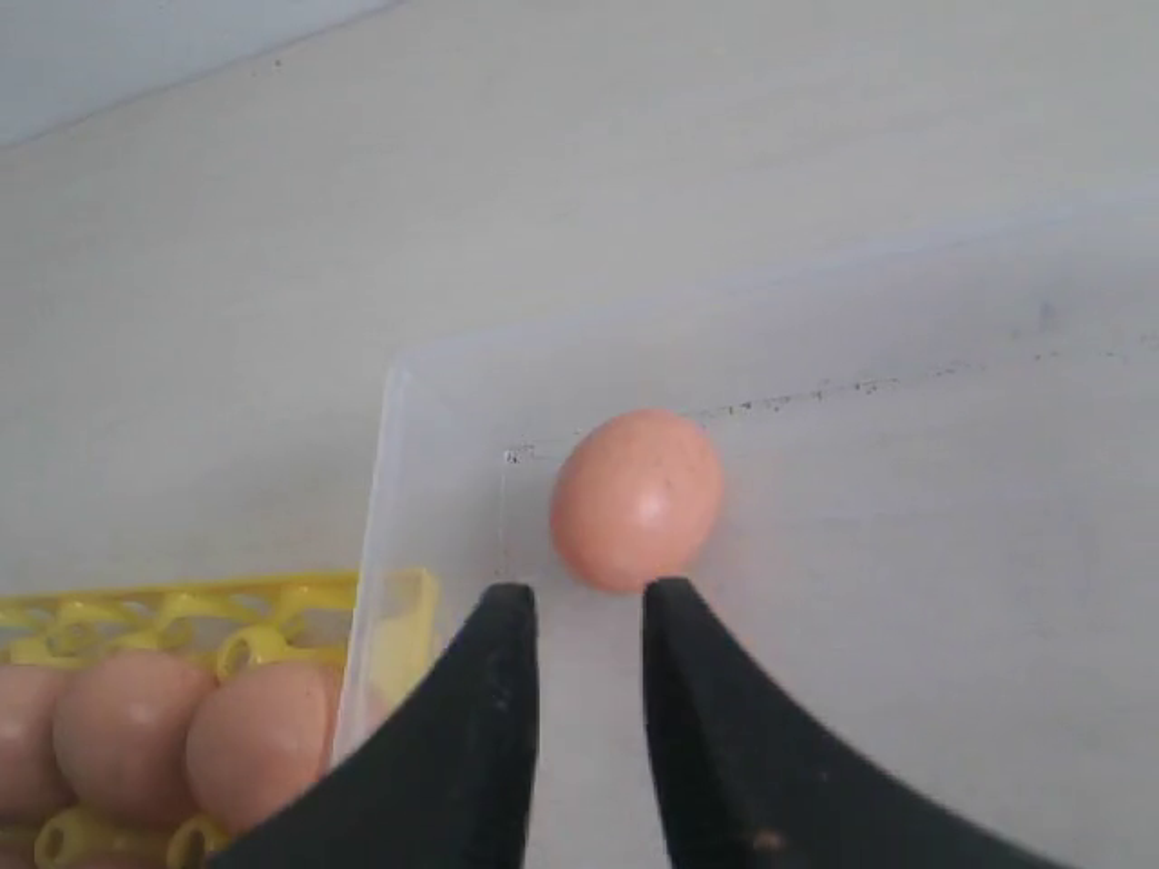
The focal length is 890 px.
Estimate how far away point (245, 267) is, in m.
0.397
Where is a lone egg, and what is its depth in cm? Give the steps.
Location: (634, 498)
Edges: (637, 410), (637, 591)
Span in pixels = 591 - 410 = 181 px
True span ≈ 4.8 cm
Distance = focal length * true span / span in pixels = 890 * 4.8 / 181 = 23.6 cm
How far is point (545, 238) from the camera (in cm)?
33.7
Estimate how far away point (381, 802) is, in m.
0.070
